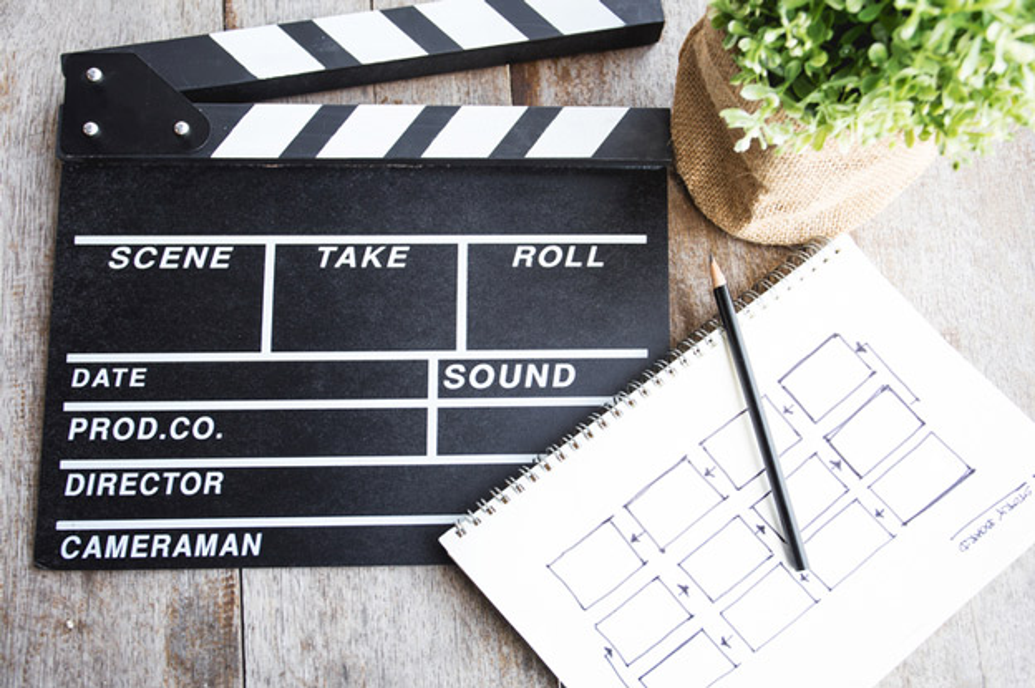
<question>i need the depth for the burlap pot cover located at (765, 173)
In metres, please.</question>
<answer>That's 0.488 metres.</answer>
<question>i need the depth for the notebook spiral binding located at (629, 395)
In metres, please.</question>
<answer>That's 0.538 metres.</answer>
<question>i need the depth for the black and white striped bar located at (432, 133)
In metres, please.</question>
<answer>That's 0.550 metres.</answer>
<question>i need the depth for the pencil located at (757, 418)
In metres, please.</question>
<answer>That's 0.526 metres.</answer>
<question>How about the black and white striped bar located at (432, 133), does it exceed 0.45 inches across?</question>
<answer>Yes.</answer>
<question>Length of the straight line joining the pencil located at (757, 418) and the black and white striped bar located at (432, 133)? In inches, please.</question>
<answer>The distance is about 8.6 inches.</answer>
